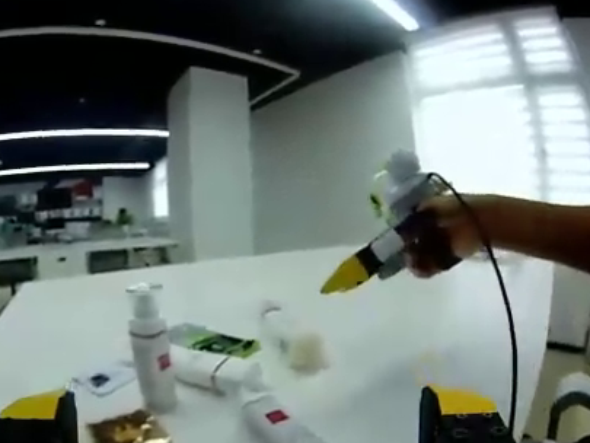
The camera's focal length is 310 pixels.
Which of these is closer to the viewer: the spot at pixel (395,350) or the spot at pixel (295,134)?

spot at pixel (395,350)

How far away does the spot at pixel (213,153) sit from the point where this was shot? (in meters) Digits only.

2.98

How far is the spot at pixel (172,89) from me, looking through this camera? (in meters) Digits only.

3.17

Find the depth of the spot at pixel (474,247). (in meters) Digits only.

0.31

What's the camera's distance to the spot at pixel (28,29)? (in meters) Digits only.

1.44

